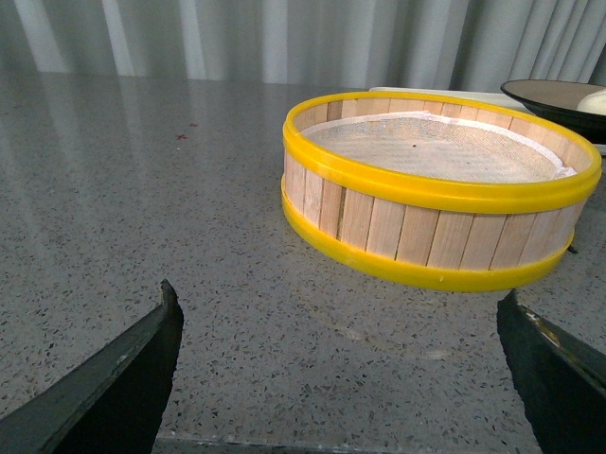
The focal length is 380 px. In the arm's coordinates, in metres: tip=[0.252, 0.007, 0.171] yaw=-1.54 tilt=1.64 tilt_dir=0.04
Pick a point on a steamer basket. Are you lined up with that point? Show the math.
Steamer basket: at (409, 229)
Going straight down, the gripper lands: below the picture
Error right in the picture ≈ 0.050 m
Error up in the picture ≈ 0.104 m
Picture right, in the arm's axes = (cos(yaw), sin(yaw)) = (cos(-1.54), sin(-1.54)) = (0.031, -1.000)
Picture up, in the arm's axes = (-sin(yaw), cos(yaw)) = (1.000, 0.031)
Move = error right × picture right + error up × picture up = 0.050 × (0.031, -1.000) + 0.104 × (1.000, 0.031) = (0.106, -0.047) m
Target = tip + move = (0.252, 0.007) + (0.106, -0.047) = (0.358, -0.040) m
Length of the move = √(0.106² + (-0.047)²) = 0.116 m
Lined up (within 0.02 m)? 0.116 ≥ 0.02, so no
